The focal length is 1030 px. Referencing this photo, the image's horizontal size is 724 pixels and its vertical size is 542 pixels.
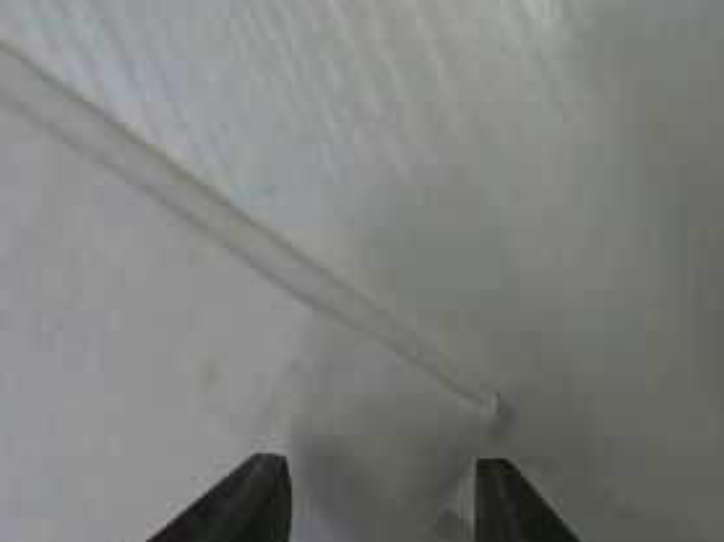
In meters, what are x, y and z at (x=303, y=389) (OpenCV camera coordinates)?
(-0.009, 0.019, 0.160)

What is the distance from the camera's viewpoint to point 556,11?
0.448ft

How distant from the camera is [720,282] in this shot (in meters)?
0.14

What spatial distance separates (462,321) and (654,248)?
0.03 meters

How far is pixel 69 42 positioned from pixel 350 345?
6.2cm

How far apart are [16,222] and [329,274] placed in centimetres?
5.3

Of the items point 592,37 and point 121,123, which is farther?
point 121,123

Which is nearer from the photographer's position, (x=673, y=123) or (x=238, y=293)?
(x=673, y=123)

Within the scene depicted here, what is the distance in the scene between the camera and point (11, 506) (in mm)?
181

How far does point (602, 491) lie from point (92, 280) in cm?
8.6

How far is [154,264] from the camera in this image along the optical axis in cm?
16.2

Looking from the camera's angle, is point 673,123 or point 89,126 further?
point 89,126

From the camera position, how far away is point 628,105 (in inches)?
5.38

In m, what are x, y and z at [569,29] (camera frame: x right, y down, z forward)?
(0.028, -0.032, 0.137)

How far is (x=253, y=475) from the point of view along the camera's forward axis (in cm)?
13.1

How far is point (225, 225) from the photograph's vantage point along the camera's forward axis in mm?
157

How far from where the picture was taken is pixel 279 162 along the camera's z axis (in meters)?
0.15

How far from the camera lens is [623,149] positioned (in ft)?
0.45

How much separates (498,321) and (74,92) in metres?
0.07

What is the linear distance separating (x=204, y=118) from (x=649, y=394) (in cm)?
7.7

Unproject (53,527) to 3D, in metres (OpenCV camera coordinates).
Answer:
(-0.054, 0.045, 0.180)
